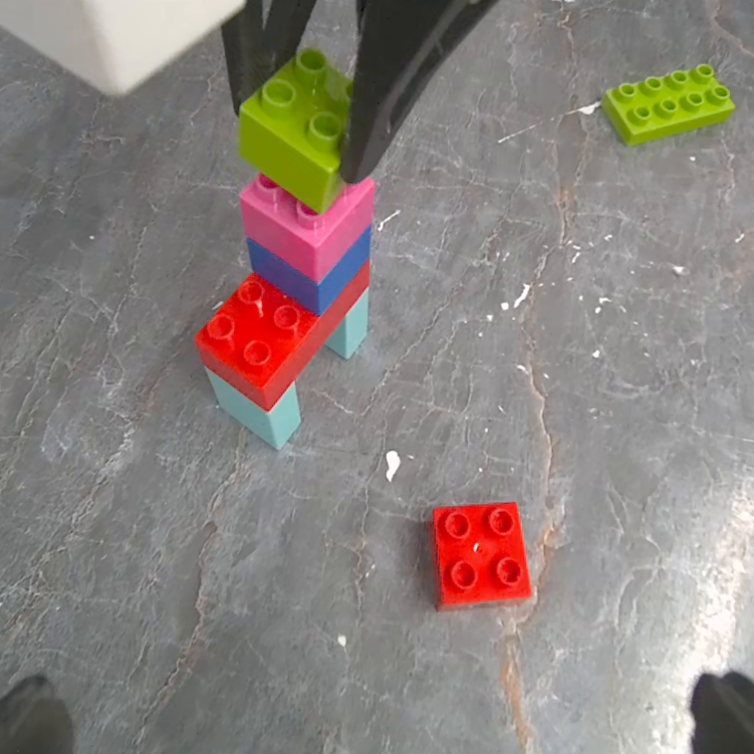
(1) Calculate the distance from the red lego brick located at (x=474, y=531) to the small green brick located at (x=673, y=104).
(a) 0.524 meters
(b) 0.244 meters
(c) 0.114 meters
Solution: (b)
